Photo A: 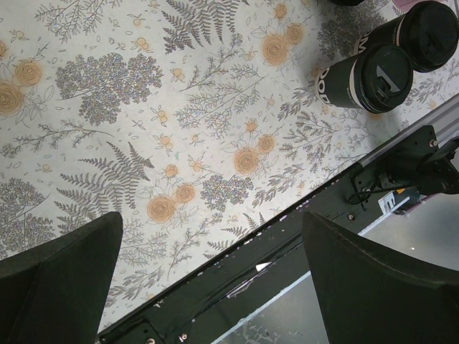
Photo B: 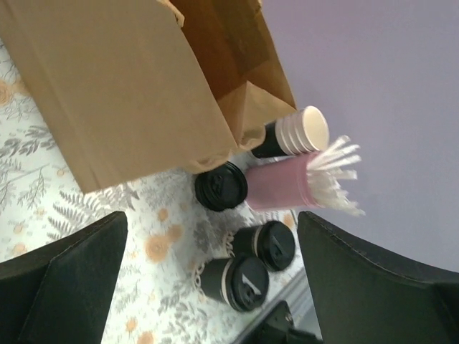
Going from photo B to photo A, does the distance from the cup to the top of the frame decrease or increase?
Decrease
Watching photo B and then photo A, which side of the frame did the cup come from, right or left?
Left
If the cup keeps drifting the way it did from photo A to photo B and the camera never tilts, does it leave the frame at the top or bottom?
Bottom
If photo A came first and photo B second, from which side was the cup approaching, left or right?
Right
